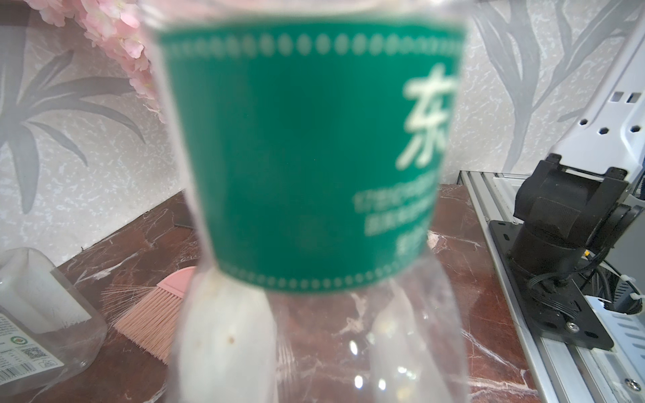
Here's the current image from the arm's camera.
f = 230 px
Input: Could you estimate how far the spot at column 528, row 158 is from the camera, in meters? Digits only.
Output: 0.538
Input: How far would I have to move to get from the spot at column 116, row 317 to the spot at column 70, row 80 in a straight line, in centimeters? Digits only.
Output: 43.0
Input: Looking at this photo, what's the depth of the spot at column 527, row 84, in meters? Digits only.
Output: 0.472
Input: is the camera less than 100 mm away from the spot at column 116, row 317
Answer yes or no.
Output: No
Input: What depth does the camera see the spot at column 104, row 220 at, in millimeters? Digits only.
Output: 496
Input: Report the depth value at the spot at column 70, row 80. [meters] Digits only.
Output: 0.427
